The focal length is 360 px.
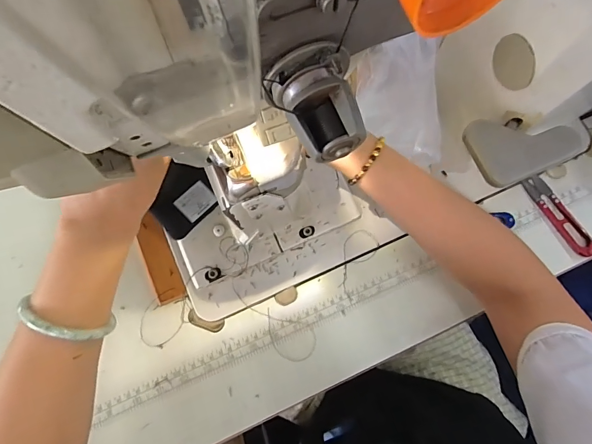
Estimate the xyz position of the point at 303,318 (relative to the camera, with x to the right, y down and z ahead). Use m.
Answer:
(0.009, 0.104, 0.388)

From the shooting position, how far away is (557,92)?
28.3cm

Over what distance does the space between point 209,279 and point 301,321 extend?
10.9cm

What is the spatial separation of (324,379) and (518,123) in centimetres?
32.2

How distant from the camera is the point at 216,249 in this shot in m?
0.404

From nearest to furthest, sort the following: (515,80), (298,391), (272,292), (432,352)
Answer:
(515,80) → (298,391) → (272,292) → (432,352)

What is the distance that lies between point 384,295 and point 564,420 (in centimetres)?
19.3

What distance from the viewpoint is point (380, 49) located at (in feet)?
1.332

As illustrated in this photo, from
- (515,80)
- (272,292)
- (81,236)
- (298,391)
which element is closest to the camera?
(81,236)

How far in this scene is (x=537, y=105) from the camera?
0.304 m

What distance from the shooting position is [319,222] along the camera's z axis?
0.406 metres

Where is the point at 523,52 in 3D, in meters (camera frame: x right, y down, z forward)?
(0.188, -0.140, 0.282)

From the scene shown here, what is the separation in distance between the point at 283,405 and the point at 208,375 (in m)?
0.084

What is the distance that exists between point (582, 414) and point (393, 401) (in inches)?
10.53

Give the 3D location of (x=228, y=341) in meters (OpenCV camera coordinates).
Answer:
(-0.071, 0.127, 0.389)

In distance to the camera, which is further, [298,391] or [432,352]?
[432,352]

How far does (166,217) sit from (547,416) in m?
0.359

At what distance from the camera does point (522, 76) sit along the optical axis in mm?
291

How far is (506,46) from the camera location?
29.6 centimetres

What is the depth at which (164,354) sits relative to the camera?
0.391m

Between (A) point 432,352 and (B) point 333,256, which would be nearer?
(B) point 333,256

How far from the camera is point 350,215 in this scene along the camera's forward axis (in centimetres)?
40.7

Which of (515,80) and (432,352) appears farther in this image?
(432,352)
